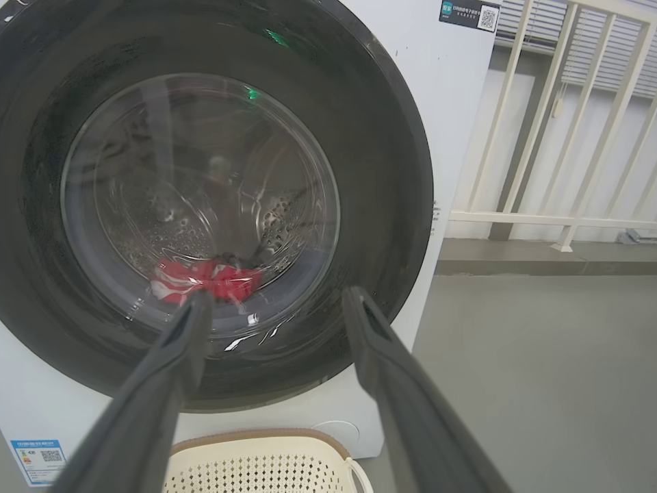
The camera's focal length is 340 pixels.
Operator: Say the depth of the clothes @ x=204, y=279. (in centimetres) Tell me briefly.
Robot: About 46.2 centimeters.
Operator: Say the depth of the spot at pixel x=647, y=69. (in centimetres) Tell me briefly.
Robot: About 147.3 centimeters.
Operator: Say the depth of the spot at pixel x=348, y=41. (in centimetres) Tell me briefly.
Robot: About 28.5 centimeters.
